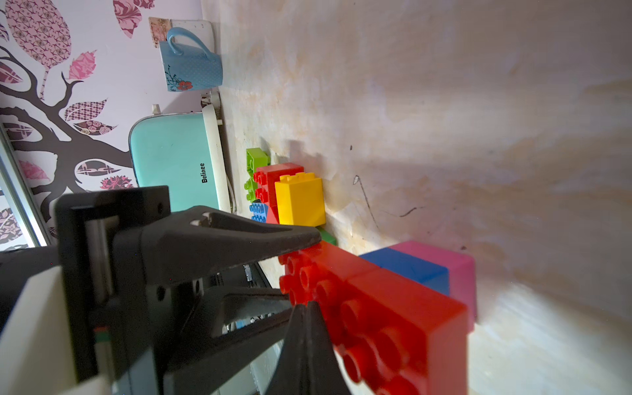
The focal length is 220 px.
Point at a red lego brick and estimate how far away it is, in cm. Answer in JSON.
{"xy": [396, 325], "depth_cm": 6.5}
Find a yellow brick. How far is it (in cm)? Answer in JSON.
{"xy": [299, 190], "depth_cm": 18.2}
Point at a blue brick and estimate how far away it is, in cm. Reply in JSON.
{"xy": [431, 275], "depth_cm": 8.9}
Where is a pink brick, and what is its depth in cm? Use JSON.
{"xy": [457, 262], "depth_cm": 9.5}
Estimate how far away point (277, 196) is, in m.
0.202
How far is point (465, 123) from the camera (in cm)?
9.0
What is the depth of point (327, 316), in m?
0.088
